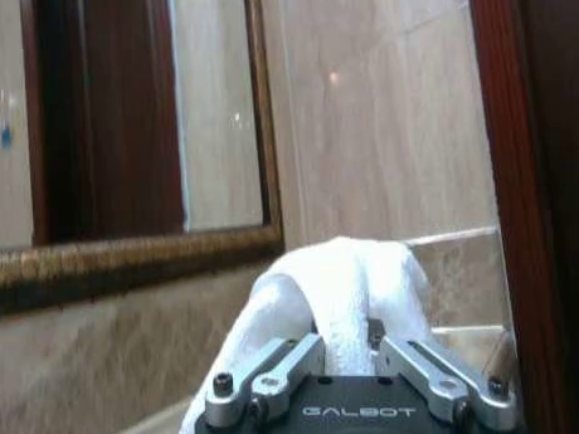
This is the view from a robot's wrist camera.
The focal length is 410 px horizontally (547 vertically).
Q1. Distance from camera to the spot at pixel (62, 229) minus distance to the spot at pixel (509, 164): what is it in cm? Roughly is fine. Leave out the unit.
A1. 80

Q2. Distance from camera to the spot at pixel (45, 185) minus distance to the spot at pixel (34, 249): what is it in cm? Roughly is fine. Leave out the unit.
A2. 91

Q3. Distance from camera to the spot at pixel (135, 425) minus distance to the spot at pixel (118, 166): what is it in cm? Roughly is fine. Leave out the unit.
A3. -82

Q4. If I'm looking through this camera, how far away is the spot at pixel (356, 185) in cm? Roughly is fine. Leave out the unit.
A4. 79

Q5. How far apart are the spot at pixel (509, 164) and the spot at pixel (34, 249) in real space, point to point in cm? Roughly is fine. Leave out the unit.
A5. 64

